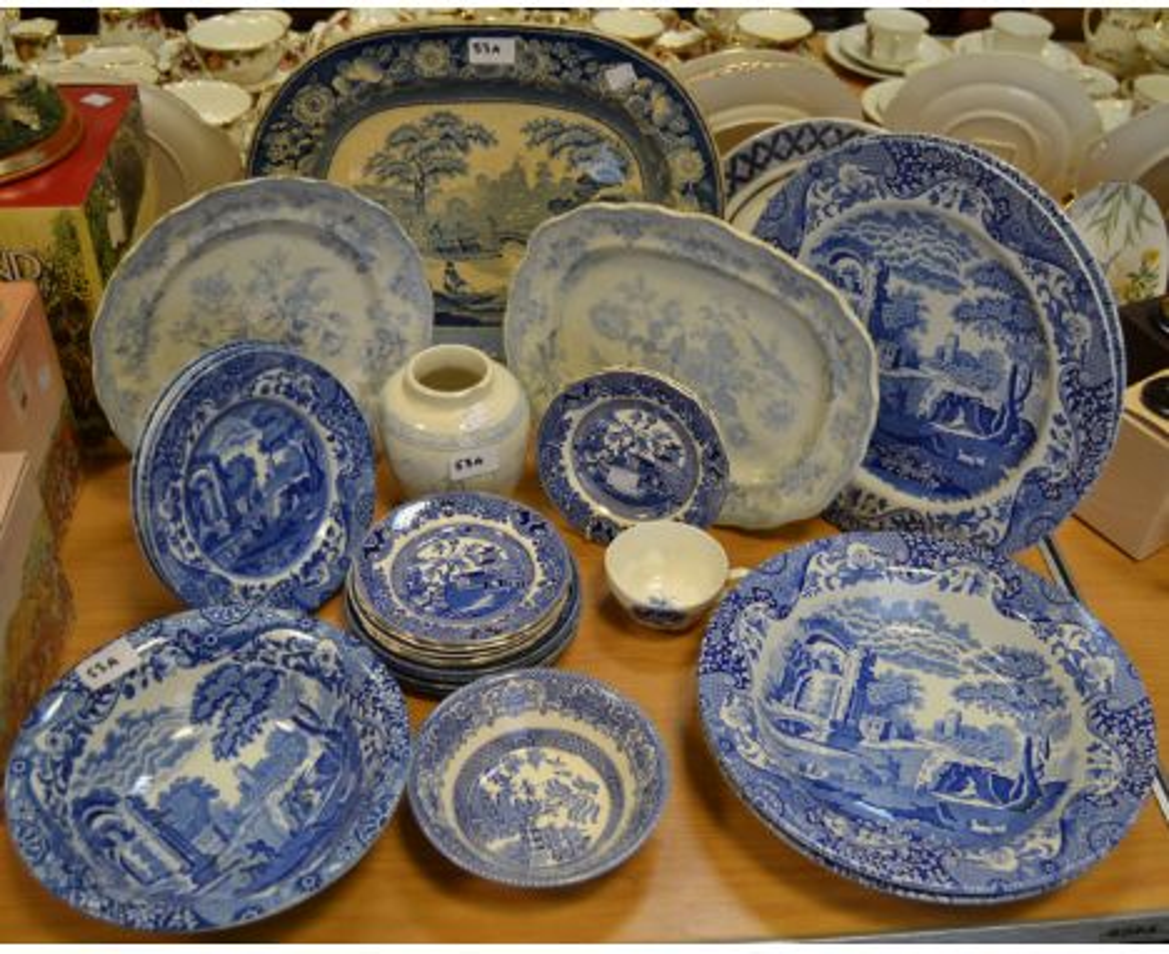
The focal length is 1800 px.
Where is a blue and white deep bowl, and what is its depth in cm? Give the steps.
Location: (538, 777)
Endpoints: (410, 777), (668, 777)
Span in pixels = 668 - 410 = 258 px
True span: about 16.9 cm
Distance from the camera = focal length * true span / span in pixels = 1800 * 16.9 / 258 = 117.9 cm
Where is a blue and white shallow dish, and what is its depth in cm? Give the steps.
Location: (925, 717)
Endpoints: (705, 638), (1145, 797)
Span in pixels = sqrt((1145 - 705)^2 + (797 - 638)^2) = 468 px
True span: about 31.7 cm
Distance from the camera = focal length * true span / span in pixels = 1800 * 31.7 / 468 = 121.9 cm
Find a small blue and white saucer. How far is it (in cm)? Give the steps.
Location: (253, 480)
Endpoints: (238, 600), (268, 345)
Span in pixels = sqrt((268 - 238)^2 + (600 - 345)^2) = 257 px
True span: about 18.1 cm
Distance from the camera = focal length * true span / span in pixels = 1800 * 18.1 / 257 = 126.8 cm
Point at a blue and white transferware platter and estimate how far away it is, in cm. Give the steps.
Location: (488, 141)
Endpoints: (253, 141), (713, 146)
Span in pixels = sqrt((713 - 253)^2 + (146 - 141)^2) = 460 px
True span: about 35.3 cm
Distance from the camera = focal length * true span / span in pixels = 1800 * 35.3 / 460 = 138.1 cm
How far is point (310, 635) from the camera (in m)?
1.205
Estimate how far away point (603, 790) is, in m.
1.187
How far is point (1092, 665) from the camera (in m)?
1.221
